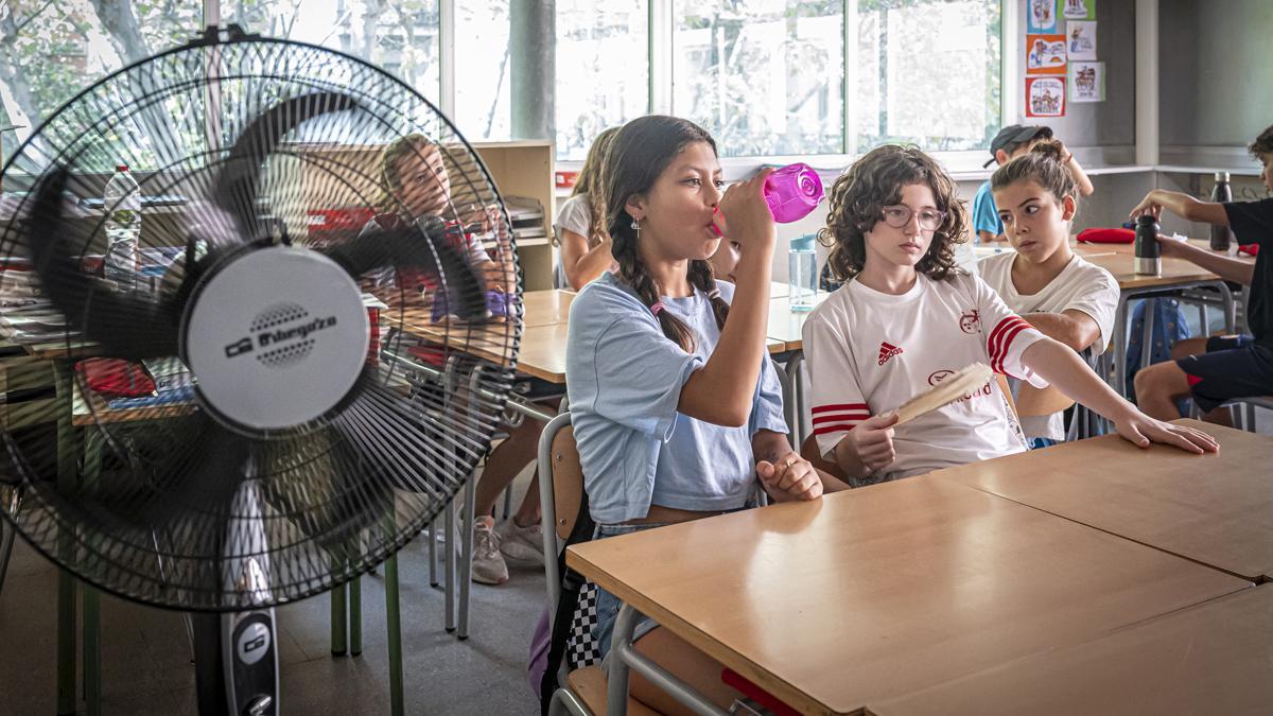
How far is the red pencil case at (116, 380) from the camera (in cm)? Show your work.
Endpoints: (83, 379), (153, 379)
True size: about 5.1 cm
Apparent size = 153 - 83 = 70 px
Focal length: about 1180 px
Depth = focal length * true size / apparent size = 1180 * 5.1 / 70 = 86.0 cm
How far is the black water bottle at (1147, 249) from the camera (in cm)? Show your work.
Endpoints: (1146, 214), (1148, 276)
True size: about 18.4 cm
Apparent size = sqrt((1148 - 1146)^2 + (276 - 214)^2) = 62 px
Depth = focal length * true size / apparent size = 1180 * 18.4 / 62 = 350.2 cm
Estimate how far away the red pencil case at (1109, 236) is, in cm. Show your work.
Endpoints: (1075, 236), (1135, 236)
True size: about 22.7 cm
Apparent size = 1135 - 1075 = 60 px
Depth = focal length * true size / apparent size = 1180 * 22.7 / 60 = 446.4 cm
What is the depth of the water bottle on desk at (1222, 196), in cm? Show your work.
Endpoints: (1221, 171), (1221, 252)
True size: about 27.4 cm
Apparent size = 252 - 171 = 81 px
Depth = focal length * true size / apparent size = 1180 * 27.4 / 81 = 399.2 cm
